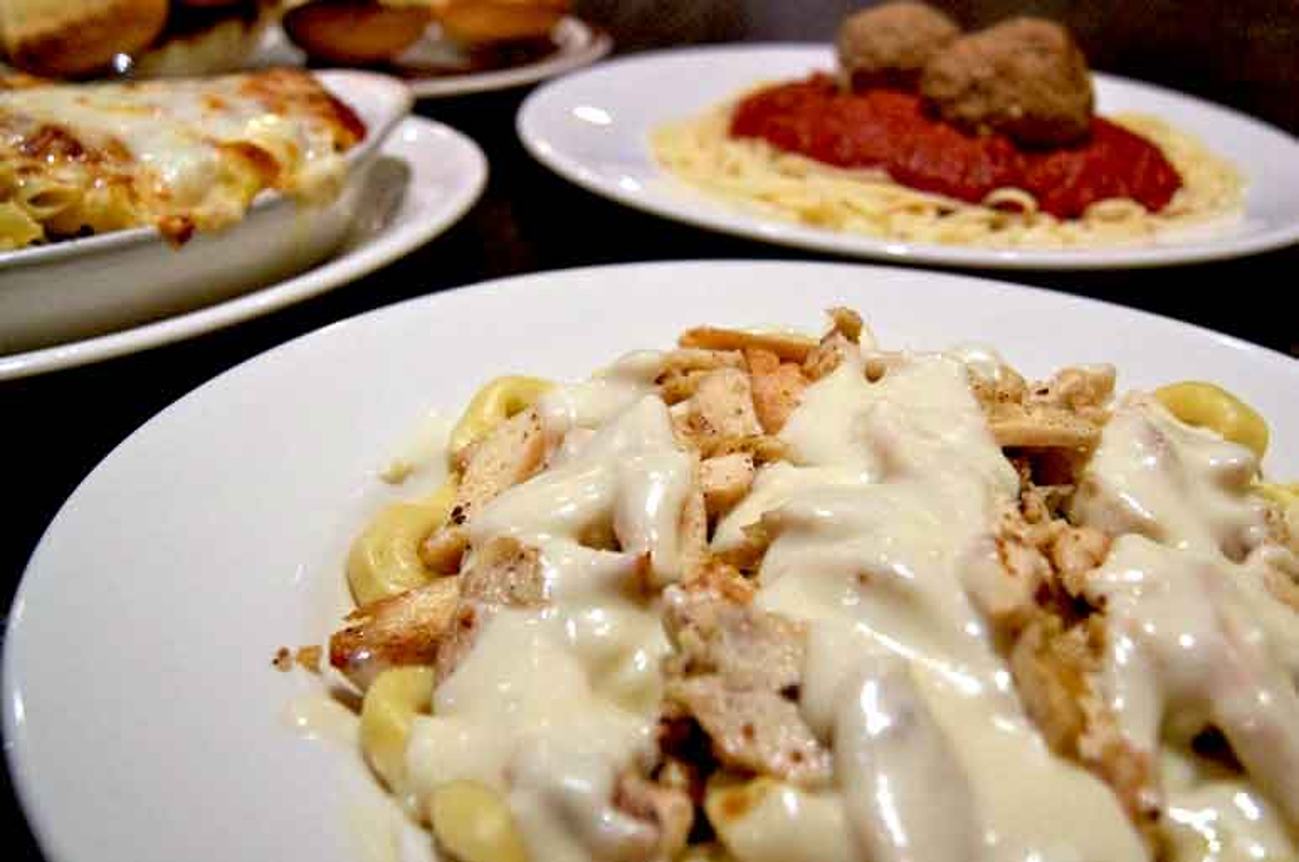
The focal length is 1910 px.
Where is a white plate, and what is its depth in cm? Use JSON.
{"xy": [446, 52], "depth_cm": 83.0}
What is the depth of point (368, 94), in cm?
62.2
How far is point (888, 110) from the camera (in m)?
0.695
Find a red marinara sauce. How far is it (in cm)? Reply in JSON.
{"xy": [953, 148], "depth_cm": 67.3}
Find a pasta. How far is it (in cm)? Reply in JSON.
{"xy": [933, 212], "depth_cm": 65.8}
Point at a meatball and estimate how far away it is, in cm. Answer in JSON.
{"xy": [1014, 83], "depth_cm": 66.7}
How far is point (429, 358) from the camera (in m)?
0.480
